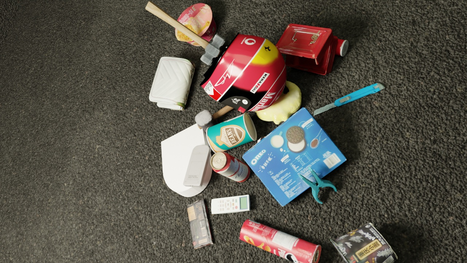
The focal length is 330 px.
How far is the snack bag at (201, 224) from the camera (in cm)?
113.6
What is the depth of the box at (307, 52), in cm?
108.6
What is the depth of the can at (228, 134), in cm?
114.3
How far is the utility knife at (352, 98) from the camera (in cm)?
104.5
